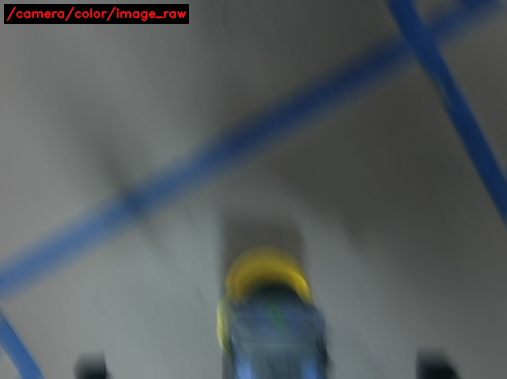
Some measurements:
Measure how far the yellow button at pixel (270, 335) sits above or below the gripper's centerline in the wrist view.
0.005 m up.
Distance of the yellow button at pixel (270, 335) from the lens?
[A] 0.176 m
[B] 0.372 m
A
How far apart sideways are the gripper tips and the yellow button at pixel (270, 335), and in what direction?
0.005 m to the right.
